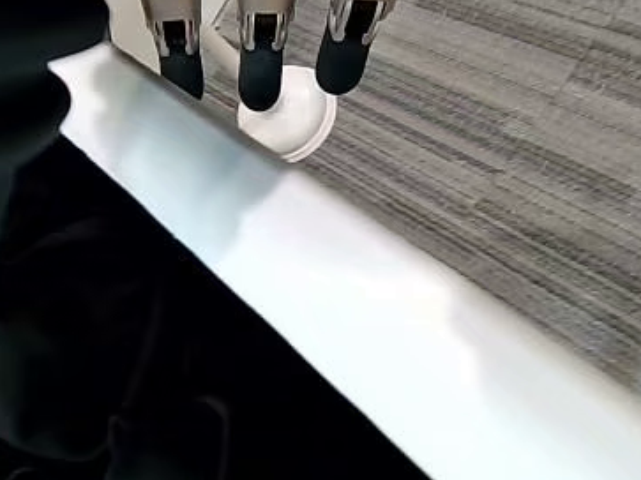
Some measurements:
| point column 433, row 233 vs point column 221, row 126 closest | point column 221, row 126 |
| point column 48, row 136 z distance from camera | 0.057 m |
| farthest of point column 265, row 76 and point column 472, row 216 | point column 472, row 216 |
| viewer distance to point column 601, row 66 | 0.600 m |
